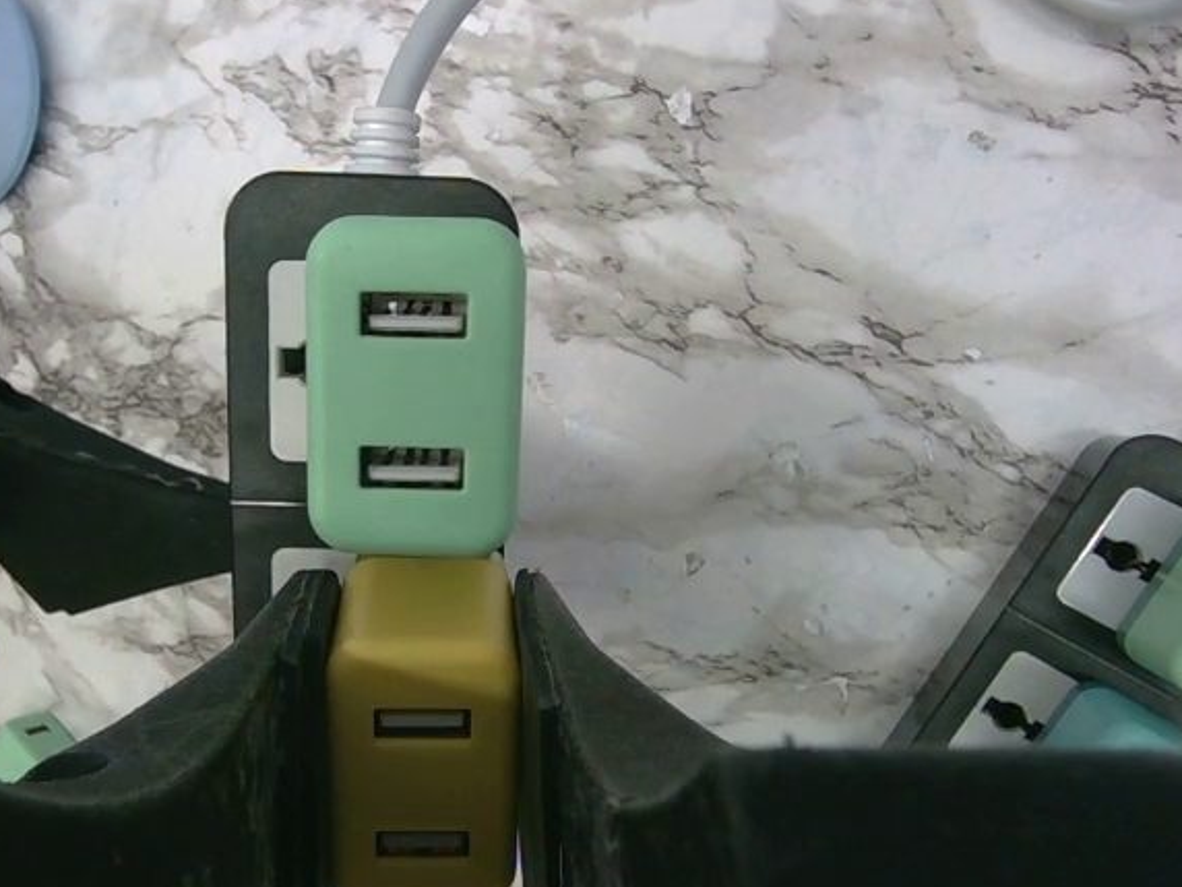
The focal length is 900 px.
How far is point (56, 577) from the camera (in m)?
0.222
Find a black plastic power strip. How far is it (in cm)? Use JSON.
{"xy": [267, 220], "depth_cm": 14.7}
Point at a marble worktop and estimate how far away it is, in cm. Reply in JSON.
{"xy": [819, 286], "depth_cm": 28.0}
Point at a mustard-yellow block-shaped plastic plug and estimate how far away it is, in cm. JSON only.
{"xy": [420, 751], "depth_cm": 11.1}
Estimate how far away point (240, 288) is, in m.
0.149
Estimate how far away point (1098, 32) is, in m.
0.250
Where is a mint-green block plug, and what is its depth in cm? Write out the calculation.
Pixel: (416, 383)
Opposite edges: (409, 554), (416, 217)
Size in the image = sqrt((416 - 409)^2 + (554 - 217)^2) = 337 px
Real size ≈ 4.1 cm
Depth = focal length * real size / size in the image = 900 * 4.1 / 337 = 10.9 cm
